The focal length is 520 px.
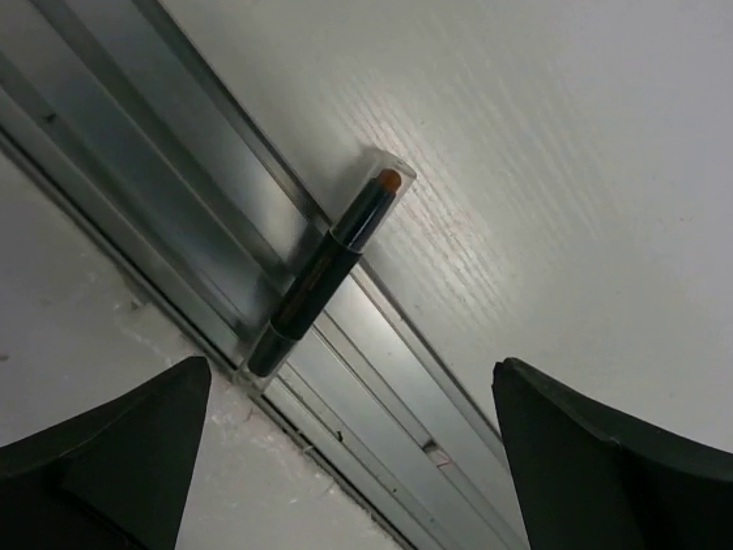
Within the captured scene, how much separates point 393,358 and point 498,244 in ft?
0.221

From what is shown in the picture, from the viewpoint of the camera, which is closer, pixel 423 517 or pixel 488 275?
pixel 488 275

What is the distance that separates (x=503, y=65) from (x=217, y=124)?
0.110m

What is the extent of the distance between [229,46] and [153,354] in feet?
0.391

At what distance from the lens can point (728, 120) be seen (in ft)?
0.735

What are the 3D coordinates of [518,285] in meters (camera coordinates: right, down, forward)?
(0.067, 0.005, 0.228)

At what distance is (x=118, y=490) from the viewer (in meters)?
0.089

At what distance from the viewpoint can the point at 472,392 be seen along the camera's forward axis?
0.241 metres

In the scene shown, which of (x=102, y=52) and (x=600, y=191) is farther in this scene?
(x=600, y=191)

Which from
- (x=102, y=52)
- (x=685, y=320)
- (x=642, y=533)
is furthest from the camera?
(x=685, y=320)

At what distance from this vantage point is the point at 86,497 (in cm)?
7.9

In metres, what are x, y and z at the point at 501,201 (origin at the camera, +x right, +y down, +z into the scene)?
(0.056, -0.030, 0.215)

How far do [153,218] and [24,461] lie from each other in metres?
0.131

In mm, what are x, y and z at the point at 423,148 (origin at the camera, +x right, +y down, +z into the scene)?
(22, -49, 202)

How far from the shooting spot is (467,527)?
0.884 ft

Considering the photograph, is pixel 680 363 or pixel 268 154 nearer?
pixel 268 154

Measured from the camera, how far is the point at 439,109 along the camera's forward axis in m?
0.199

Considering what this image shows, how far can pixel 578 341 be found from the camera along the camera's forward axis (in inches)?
9.60

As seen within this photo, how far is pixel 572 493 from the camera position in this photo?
0.095m

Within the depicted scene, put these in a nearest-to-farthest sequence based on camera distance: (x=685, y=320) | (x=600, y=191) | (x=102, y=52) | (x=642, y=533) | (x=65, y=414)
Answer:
(x=642, y=533) < (x=102, y=52) < (x=65, y=414) < (x=600, y=191) < (x=685, y=320)

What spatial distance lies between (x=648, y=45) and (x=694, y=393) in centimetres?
17.7

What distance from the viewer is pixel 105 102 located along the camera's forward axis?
178 millimetres

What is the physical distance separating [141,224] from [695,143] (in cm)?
23.3
